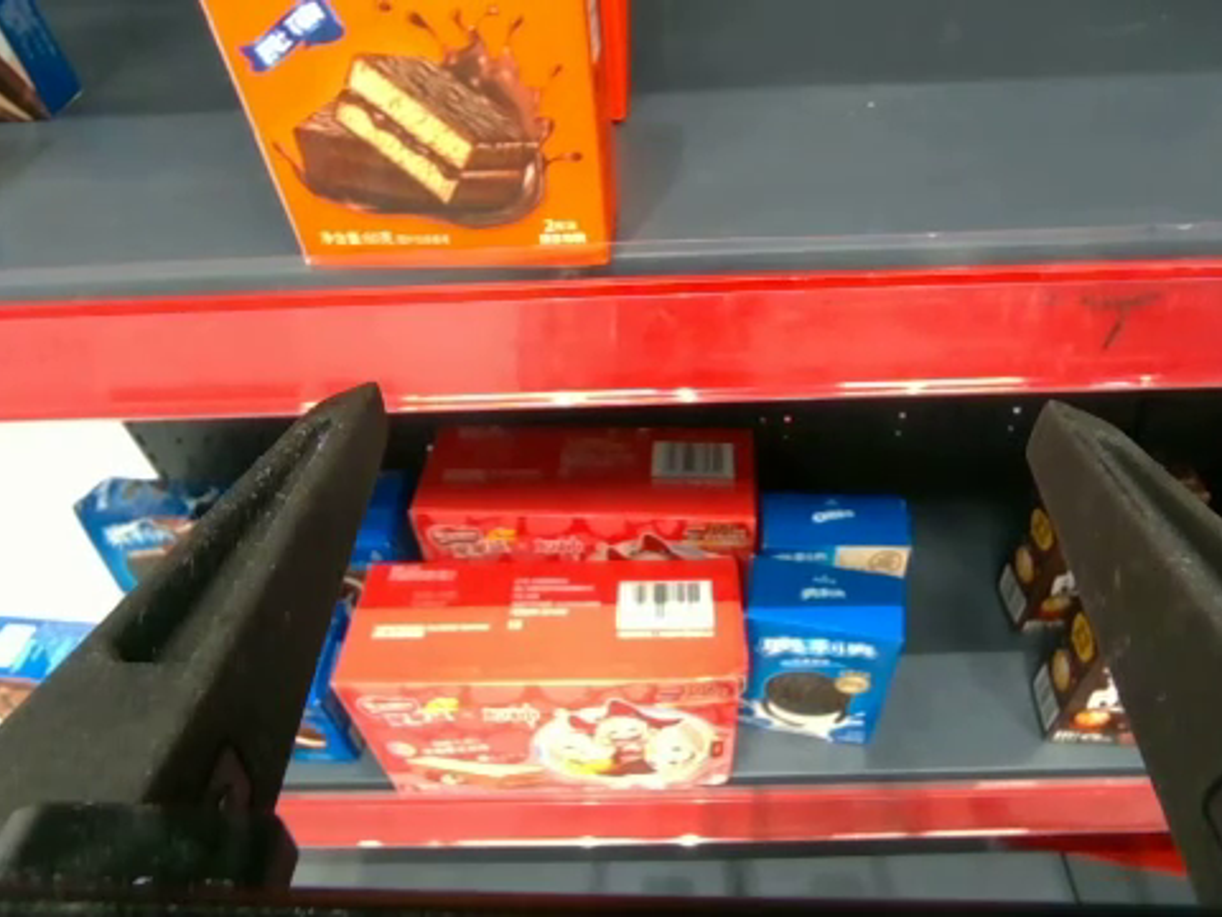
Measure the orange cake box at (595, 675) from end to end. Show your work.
True span: about 22.2 cm
Edge pixels: (334, 677), (744, 674)
Span in pixels = sqrt((744 - 334)^2 + (677 - 674)^2) = 410 px
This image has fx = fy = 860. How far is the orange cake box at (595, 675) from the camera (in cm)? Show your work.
Distance from the camera = focal length * true span / span in pixels = 860 * 22.2 / 410 = 46.6 cm
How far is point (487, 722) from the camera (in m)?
0.49
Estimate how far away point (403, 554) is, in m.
0.59
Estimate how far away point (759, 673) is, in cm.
54.9
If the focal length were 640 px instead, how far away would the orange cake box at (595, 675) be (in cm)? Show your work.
Distance from the camera = focal length * true span / span in pixels = 640 * 22.2 / 410 = 34.7 cm
